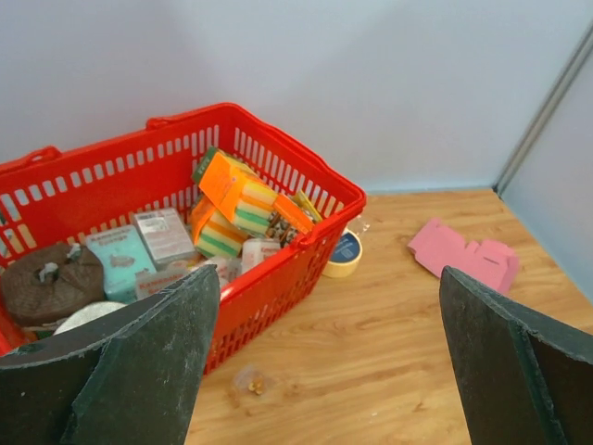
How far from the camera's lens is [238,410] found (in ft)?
1.865

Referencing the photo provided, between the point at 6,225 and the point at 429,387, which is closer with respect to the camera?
the point at 6,225

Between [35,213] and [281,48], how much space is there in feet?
1.504

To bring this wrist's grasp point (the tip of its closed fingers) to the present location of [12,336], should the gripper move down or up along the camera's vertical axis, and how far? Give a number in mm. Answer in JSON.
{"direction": "down", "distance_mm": 100}

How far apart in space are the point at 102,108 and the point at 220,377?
48.9 cm

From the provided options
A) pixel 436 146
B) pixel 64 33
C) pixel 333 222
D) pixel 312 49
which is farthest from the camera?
pixel 436 146

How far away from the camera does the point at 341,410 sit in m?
0.586

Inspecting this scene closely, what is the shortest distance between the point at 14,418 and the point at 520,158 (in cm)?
119.4

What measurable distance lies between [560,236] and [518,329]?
106.7cm

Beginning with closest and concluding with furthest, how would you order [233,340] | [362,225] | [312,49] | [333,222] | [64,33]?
[333,222] → [233,340] → [64,33] → [312,49] → [362,225]

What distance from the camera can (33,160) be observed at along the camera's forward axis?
52.2cm

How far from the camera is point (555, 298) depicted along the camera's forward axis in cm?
81.5

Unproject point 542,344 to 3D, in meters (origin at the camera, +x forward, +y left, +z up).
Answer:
(0.075, -0.049, -0.024)

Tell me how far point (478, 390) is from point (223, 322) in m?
0.415

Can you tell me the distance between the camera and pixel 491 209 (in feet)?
3.325

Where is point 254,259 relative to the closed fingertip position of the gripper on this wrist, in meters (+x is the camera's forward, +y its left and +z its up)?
(0.434, 0.071, -0.034)

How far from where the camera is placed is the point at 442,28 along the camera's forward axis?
75.3cm

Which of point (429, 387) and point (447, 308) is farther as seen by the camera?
point (429, 387)

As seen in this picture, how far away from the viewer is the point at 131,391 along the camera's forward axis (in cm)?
8.7

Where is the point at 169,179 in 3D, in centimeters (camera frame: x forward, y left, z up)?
(68.3, 20.8, 7.1)

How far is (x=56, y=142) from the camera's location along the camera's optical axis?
0.735 meters

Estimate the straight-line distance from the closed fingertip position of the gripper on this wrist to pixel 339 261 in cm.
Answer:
60.5

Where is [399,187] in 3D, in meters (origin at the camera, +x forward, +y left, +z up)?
(1.014, -0.267, 0.089)

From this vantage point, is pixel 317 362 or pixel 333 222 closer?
pixel 333 222

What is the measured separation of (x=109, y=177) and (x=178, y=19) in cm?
26.8

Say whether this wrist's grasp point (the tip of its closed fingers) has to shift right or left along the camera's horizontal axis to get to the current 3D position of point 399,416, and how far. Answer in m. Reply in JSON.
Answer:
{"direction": "right", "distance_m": 0.144}

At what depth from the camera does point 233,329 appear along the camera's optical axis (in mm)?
542
